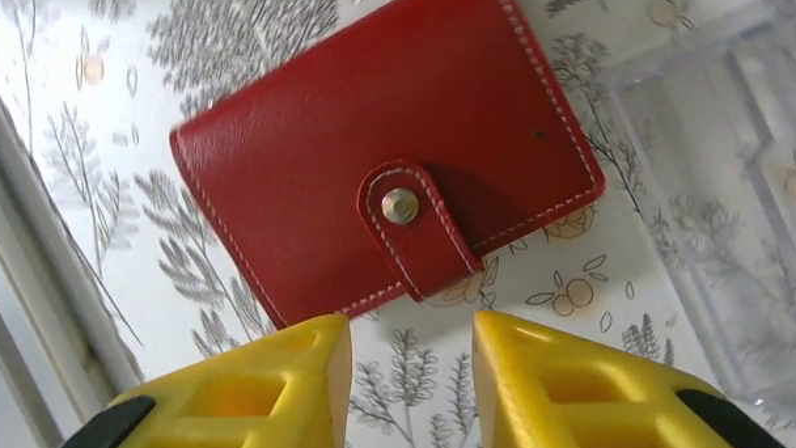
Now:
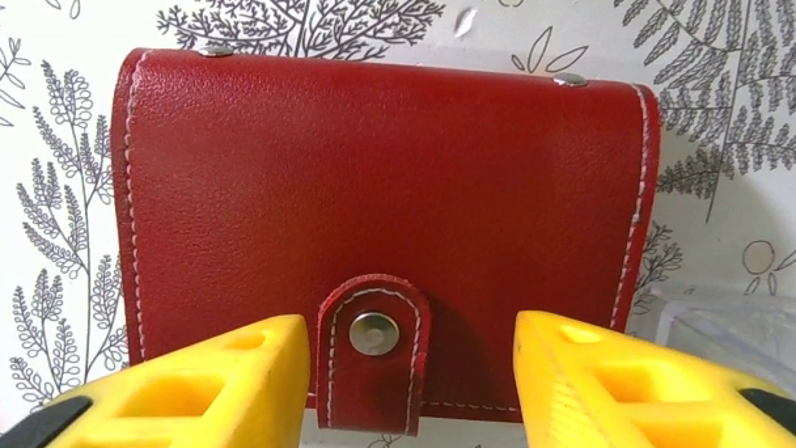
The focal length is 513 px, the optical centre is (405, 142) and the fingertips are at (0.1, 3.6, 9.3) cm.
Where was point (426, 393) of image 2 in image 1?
[470, 235]
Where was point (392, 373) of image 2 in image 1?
[432, 229]
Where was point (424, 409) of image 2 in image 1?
[480, 249]
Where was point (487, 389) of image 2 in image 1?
[511, 209]
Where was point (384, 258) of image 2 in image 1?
[377, 153]
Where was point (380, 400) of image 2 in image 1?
[438, 255]
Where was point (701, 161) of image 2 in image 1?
out of view
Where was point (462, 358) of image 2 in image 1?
[476, 195]
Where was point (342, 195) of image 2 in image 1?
[330, 133]
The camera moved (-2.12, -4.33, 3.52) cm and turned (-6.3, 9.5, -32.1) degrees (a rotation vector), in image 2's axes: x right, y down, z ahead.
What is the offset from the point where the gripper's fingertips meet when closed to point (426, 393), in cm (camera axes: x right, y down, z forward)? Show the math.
Match in image 1: (470, 235)
Lens distortion: small
Without the rotation = (470, 235) rotated by (6.3, -9.5, 32.1) degrees = (345, 177)
Parallax in y = 177 − 393 = -216 px
Pixels from centre = 177 − 142 = 35 px
Depth = (focal length × move down − pixels from centre × move ahead) ÷ parallax = (513 × (-4.33) − 35 × 3.52) ÷ (-216) = (-2221.29 − 123.2) ÷ (-216) = -2344.49 ÷ (-216) = 10.9 cm
Right of the camera = (x − centre x) × depth ÷ focal length = (426 − 405) × 10.9 ÷ 513 = 0.4 cm
Down from the camera = (y − centre y) × depth ÷ focal length = (393 − 142) × 10.9 ÷ 513 = 5.3 cm
From the fingertips = (right, down, depth) − fingertips = (0.4, 5.3, 10.9) − (0.1, 3.6, 9.3) = (0.3, 1.7, 1.6) cm
Between the fingers? no
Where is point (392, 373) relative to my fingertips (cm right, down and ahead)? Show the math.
Match in image 1: (432, 229)
Lens distortion: small
Without the rotation = (432, 229) rotated by (6.3, -9.5, 32.1) degrees = (316, 153)
Parallax in y = 153 − 373 = -220 px
Pixels from centre = 153 − 142 = 11 px
Depth = (focal length × move down − pixels from centre × move ahead) ÷ parallax = (513 × (-4.33) − 11 × 3.52) ÷ (-220) = (-2221.29 − 38.72) ÷ (-220) = -2260.01 ÷ (-220) = 10.3 cm
Right of the camera = (x − centre x) × depth ÷ focal length = (392 − 405) × 10.3 ÷ 513 = -0.3 cm
Down from the camera = (y − centre y) × depth ÷ focal length = (373 − 142) × 10.3 ÷ 513 = 4.6 cm
From the fingertips = (right, down, depth) − fingertips = (-0.3, 4.6, 10.3) − (0.1, 3.6, 9.3) = (-0.4, 1.0, 1.0) cm
Between the fingers? maybe
